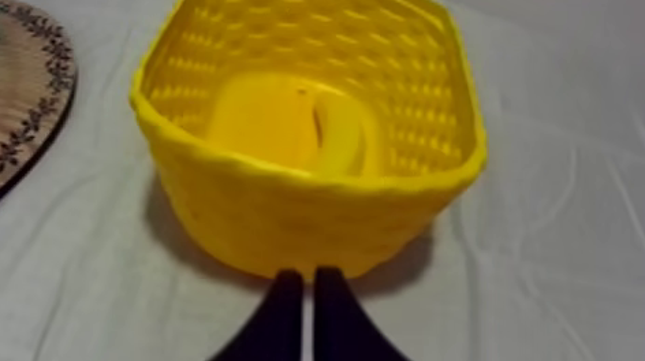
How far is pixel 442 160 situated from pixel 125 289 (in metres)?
0.198

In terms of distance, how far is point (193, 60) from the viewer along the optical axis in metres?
0.332

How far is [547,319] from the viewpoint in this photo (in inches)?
12.71

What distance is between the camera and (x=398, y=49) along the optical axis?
15.52 inches

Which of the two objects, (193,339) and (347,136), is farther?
(347,136)

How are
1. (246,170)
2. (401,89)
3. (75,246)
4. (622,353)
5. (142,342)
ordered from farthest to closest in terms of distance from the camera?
(401,89) → (622,353) → (75,246) → (142,342) → (246,170)

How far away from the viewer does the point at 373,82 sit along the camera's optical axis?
416mm

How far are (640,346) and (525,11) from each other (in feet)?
1.442

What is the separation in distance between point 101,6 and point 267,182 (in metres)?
0.347

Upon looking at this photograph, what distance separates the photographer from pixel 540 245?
1.201 ft

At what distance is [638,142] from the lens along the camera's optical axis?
49.7cm

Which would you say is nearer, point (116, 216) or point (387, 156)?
point (116, 216)

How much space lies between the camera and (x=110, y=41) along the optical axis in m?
0.423

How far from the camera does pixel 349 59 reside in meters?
0.416

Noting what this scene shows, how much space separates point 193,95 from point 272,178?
0.149m

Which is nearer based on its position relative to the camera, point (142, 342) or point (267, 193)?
point (267, 193)

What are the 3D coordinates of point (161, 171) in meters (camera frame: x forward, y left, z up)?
(0.251, 0.078, 0.004)

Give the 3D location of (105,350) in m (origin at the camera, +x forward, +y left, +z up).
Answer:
(0.253, 0.114, -0.089)

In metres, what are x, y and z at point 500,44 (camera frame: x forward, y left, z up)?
(0.562, -0.200, 0.154)

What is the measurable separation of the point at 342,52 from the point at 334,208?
21.7cm

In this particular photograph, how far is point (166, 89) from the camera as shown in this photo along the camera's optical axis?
0.952 ft

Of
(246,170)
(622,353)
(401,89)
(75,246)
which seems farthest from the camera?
(401,89)

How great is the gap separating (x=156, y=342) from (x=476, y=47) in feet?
1.447
